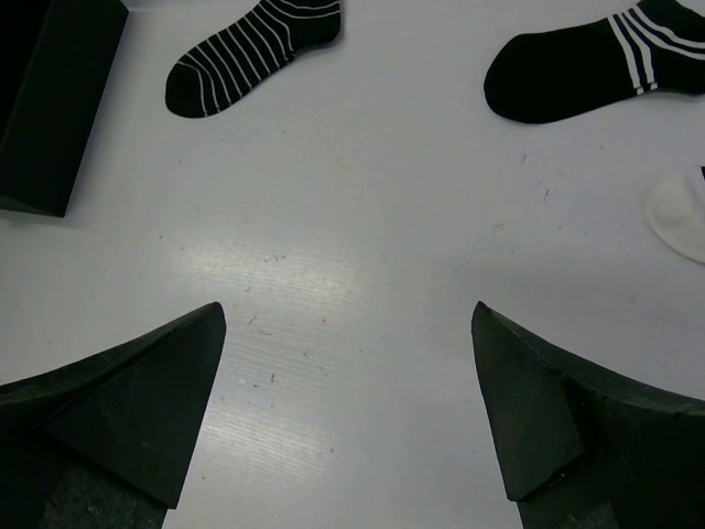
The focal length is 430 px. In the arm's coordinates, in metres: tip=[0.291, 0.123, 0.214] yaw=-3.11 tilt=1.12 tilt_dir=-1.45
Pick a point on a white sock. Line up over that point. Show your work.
White sock: pixel (683, 215)
Going straight down, the gripper lands at: (403, 344)
Offset right in the picture: about 0.217 m
Offset up in the picture: about 0.095 m
Picture right, in the arm's axes = (cos(yaw), sin(yaw)) = (cos(-3.11), sin(-3.11)) = (-1.000, -0.032)
Picture up, in the arm's axes = (-sin(yaw), cos(yaw)) = (0.032, -1.000)
Move = offset right * picture right + offset up * picture up = 0.217 * (-1.000, -0.032) + 0.095 * (0.032, -1.000) = (-0.214, -0.102) m
Target = tip + move = (0.291, 0.123) + (-0.214, -0.102) = (0.077, 0.021) m
Length of the move = sqrt((-0.214)^2 + (-0.102)^2) = 0.237 m
Lined up before moving (within 0.02 m)? 0.237 >= 0.02, so no
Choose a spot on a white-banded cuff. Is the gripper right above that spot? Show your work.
White-banded cuff: pixel (665, 40)
Going straight down, the gripper lands at: (403, 344)
Offset right in the picture: about 0.224 m
Offset up in the picture: about 0.247 m
Picture right, in the arm's axes = (cos(yaw), sin(yaw)) = (cos(-3.11), sin(-3.11)) = (-1.000, -0.032)
Picture up, in the arm's axes = (-sin(yaw), cos(yaw)) = (0.032, -1.000)
Move = offset right * picture right + offset up * picture up = 0.224 * (-1.000, -0.032) + 0.247 * (0.032, -1.000) = (-0.216, -0.254) m
Target = tip + move = (0.291, 0.123) + (-0.216, -0.254) = (0.075, -0.131) m
Length of the move = sqrt((-0.216)^2 + (-0.254)^2) = 0.333 m
Lined up (within 0.02 m)? 0.333 >= 0.02, so no
